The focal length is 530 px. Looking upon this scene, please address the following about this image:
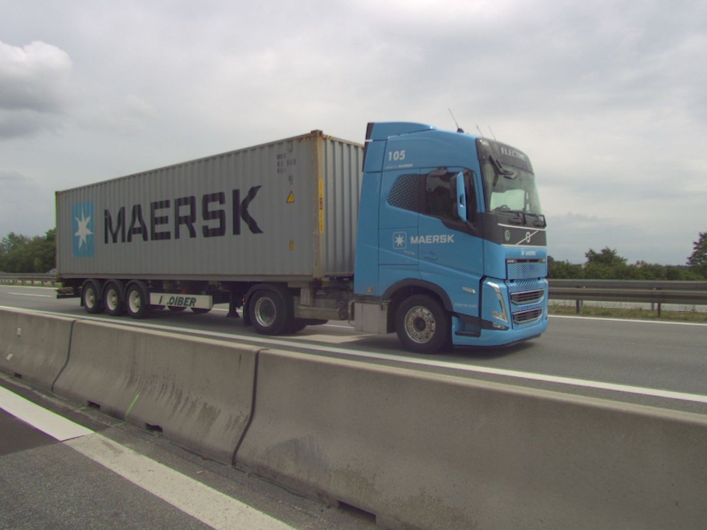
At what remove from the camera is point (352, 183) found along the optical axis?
9540 millimetres

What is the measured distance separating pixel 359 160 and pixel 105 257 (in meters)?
9.68

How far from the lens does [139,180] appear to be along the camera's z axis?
14.3 m

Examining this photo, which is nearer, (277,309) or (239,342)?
(239,342)

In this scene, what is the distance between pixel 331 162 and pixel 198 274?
4709 millimetres

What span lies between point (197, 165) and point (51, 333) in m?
6.76

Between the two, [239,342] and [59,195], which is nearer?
[239,342]

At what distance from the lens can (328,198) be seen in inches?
392

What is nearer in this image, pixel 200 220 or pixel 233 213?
pixel 233 213

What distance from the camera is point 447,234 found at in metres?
10.4

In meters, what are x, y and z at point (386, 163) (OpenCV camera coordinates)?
(0.57, -1.74, 9.41)

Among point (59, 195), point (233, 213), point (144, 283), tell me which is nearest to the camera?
point (233, 213)

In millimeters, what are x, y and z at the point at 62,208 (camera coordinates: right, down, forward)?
(-9695, -1822, 17241)

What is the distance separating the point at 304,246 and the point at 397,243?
2092mm

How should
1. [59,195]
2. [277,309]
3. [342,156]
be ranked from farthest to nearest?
[59,195] → [277,309] → [342,156]

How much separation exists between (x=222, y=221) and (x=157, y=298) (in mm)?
3345

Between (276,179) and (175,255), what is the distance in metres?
3.49

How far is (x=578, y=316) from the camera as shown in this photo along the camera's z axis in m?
14.5

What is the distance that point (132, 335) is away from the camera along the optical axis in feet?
36.9

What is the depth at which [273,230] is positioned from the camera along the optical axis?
38.6 feet

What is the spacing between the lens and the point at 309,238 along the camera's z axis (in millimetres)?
10278

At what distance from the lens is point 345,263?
974cm

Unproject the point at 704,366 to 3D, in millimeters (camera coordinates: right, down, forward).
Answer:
(4789, 1349, 7485)
